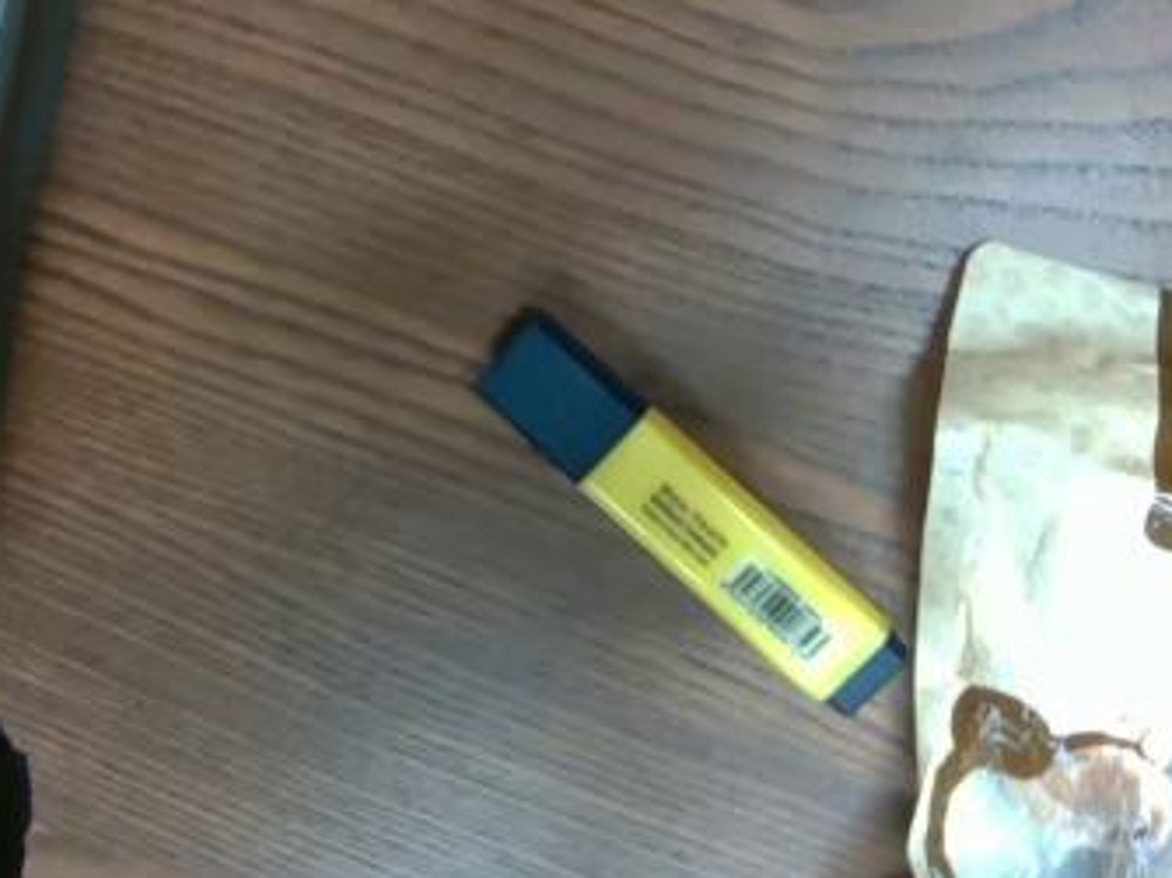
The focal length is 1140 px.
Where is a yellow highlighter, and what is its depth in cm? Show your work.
Location: (579, 414)
Edge pixels: (504, 345), (879, 686)
Span in the image = √((879 − 504)² + (686 − 345)²) = 507 px
True span ≈ 11.4 cm
Depth = focal length × true span ÷ span in the image = 1140 × 11.4 ÷ 507 = 25.6 cm
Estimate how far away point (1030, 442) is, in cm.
23.3
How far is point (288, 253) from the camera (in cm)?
26.9
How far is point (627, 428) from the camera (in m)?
0.251
